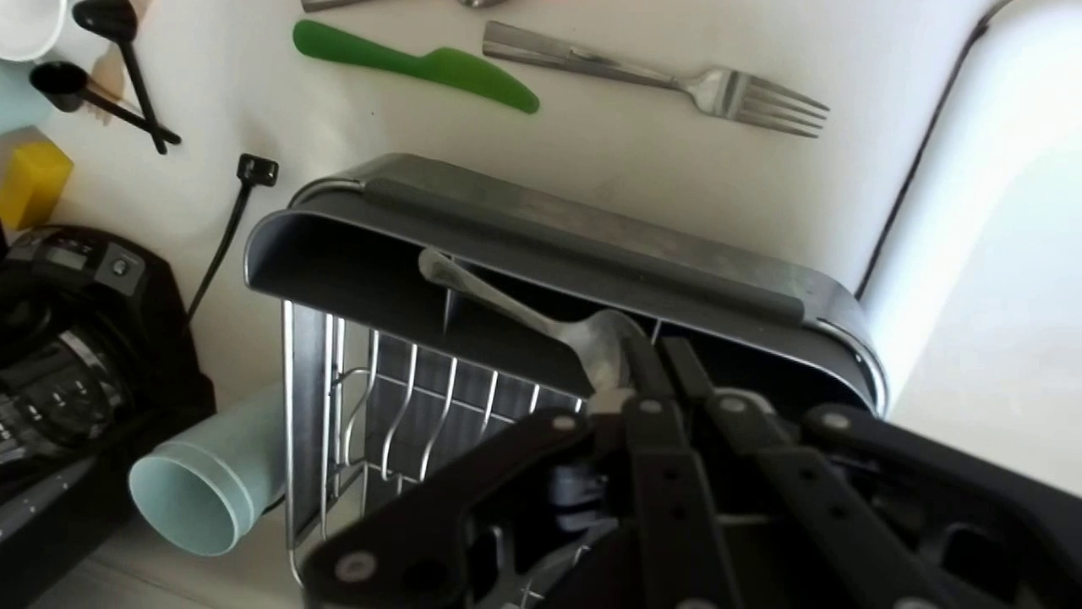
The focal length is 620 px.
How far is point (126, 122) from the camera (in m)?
0.493
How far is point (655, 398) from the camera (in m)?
0.130
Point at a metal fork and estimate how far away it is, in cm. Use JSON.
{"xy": [726, 94], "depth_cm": 35.6}
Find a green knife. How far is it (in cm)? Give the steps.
Position in the image: (423, 68)
Endpoints: (293, 30), (532, 91)
Size in the image = sqrt((532 - 293)**2 + (91 - 30)**2) = 247 px
Real size ~ 16.8 cm
Depth = focal length * real size / size in the image = 620 * 16.8 / 247 = 42.2 cm
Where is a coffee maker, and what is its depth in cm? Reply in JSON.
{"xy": [143, 287], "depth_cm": 52.2}
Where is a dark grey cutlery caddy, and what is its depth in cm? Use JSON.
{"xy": [718, 317], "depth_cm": 26.2}
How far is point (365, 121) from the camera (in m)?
0.431
